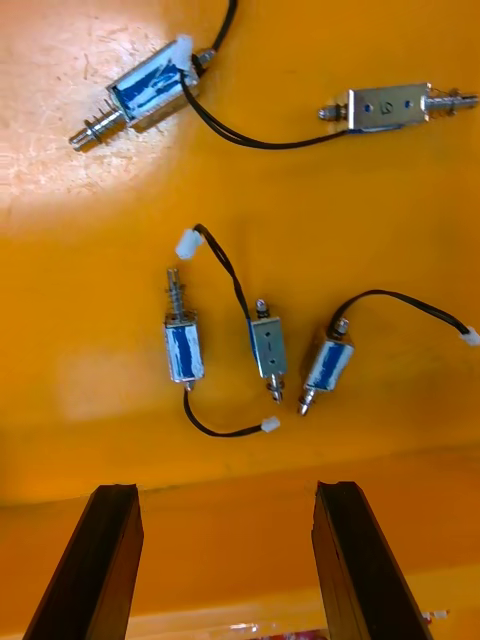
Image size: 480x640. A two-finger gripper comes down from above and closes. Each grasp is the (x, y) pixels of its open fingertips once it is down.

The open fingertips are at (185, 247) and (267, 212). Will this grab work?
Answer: No

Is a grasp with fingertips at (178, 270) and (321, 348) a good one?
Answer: No

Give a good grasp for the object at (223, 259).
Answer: [[220, 324], [295, 295]]

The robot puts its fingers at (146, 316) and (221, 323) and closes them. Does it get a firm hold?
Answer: Yes

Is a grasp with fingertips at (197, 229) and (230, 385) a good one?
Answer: No

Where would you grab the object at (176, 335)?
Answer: [[141, 323], [222, 317]]

